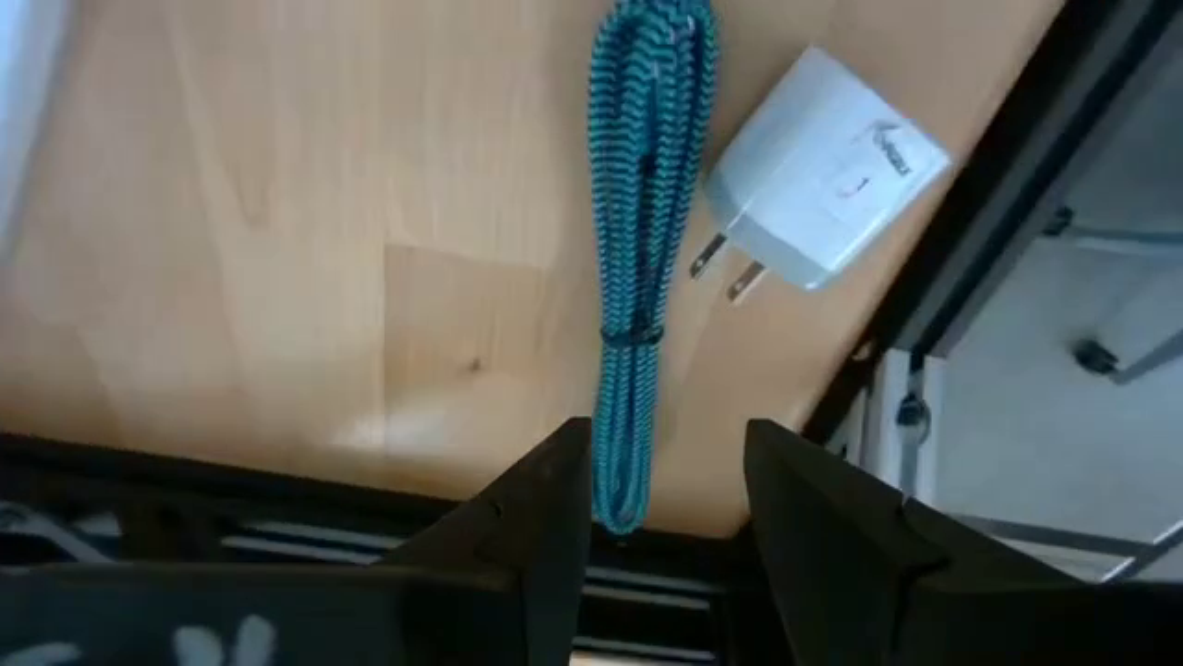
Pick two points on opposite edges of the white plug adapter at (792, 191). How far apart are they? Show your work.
Real span ≈ 3.5 cm
Edge pixels: (735, 141), (862, 251)
Span in the image = sqrt((862 - 735)^2 + (251 - 141)^2) = 168 px
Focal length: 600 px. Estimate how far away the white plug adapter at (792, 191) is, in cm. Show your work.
Depth = focal length * real span / span in the image = 600 * 3.5 / 168 = 12.5 cm
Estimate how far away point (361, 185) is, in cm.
14.7
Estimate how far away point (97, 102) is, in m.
0.136
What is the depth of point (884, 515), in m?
0.068
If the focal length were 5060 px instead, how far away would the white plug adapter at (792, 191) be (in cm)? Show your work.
Depth = focal length * real span / span in the image = 5060 * 3.5 / 168 = 105.4 cm
